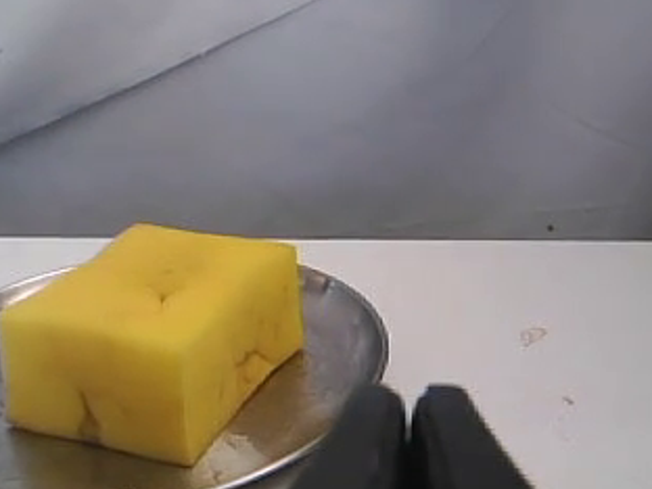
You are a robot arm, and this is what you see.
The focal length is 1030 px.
So how far away from us is the spot at (241, 168) in this picture in millimetres? Answer in JSON.
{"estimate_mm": 1006}

So how far away from us is the spot at (519, 212) in this picture in millimetres? Answer in JSON.
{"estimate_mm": 1016}

So how far away from us is the spot at (76, 103) in this picture in millimetres? Answer in JSON.
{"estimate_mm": 969}

So how far away from us is the spot at (159, 452) in this picture in millimetres? Answer in JSON.
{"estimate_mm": 497}

So how far away from us is the spot at (82, 210) in this picture in millimetres? Answer in JSON.
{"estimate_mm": 1033}

So how far away from us is the spot at (76, 373) in this picture in millimetres? Answer in JSON.
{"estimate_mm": 500}

